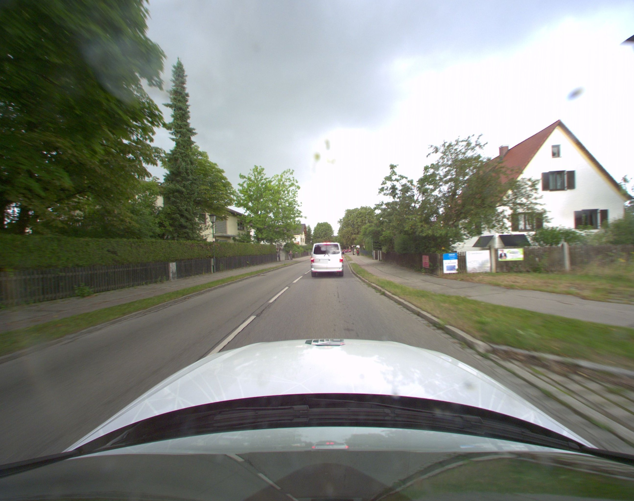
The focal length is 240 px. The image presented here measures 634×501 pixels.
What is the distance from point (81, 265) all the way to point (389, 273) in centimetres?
1307

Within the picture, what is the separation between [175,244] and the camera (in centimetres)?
1333

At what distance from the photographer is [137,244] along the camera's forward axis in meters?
10.9

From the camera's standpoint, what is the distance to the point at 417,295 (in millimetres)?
6746

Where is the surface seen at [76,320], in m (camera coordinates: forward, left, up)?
(5.63, 5.80, -1.67)

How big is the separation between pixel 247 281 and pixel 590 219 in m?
22.9

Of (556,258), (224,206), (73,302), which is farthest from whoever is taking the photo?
(224,206)

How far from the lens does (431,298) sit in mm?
6284

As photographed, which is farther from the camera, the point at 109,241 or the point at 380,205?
the point at 380,205

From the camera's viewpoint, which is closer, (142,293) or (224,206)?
(142,293)

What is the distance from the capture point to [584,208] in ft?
52.8

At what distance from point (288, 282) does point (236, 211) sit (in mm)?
26908

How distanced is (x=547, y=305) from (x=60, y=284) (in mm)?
14138

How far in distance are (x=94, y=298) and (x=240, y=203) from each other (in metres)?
24.1

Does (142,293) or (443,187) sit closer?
(142,293)

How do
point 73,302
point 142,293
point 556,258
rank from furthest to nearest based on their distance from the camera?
1. point 556,258
2. point 142,293
3. point 73,302

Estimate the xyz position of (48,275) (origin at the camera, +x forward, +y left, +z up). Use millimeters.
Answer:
(7633, 8792, -842)

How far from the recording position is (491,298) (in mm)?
6185

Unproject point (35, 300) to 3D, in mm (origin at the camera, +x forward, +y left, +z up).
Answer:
(7304, 8792, -1555)

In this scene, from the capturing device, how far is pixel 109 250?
972cm

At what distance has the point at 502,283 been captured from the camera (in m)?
7.88

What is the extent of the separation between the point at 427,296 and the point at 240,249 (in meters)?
18.0

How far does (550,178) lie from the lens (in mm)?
16260
